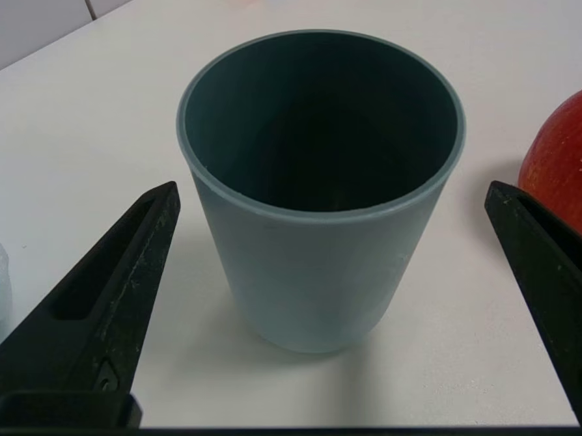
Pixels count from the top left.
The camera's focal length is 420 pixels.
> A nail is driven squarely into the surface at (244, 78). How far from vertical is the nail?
87 degrees
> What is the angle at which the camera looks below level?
55 degrees
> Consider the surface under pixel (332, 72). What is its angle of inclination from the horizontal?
86 degrees
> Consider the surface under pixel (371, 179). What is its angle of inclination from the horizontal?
89 degrees
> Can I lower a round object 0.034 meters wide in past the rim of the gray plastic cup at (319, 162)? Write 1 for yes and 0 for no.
1
